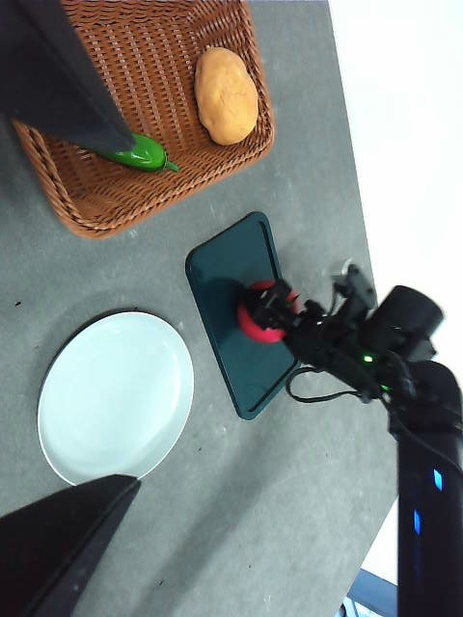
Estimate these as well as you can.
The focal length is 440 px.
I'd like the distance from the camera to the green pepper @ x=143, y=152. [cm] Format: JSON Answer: {"value_cm": 41.3}
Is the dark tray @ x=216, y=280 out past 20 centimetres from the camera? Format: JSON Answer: {"value": true}
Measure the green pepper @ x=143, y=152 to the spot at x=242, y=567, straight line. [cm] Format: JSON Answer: {"value_cm": 60.0}
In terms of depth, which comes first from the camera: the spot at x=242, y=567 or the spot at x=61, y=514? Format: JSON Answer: {"value": "spot at x=61, y=514"}
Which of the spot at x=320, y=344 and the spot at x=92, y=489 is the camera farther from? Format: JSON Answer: {"value": "spot at x=320, y=344"}
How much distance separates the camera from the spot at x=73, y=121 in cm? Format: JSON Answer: {"value_cm": 10.6}
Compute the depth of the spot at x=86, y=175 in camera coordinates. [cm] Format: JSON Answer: {"value_cm": 40.9}
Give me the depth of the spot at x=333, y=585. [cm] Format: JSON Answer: {"value_cm": 89.8}
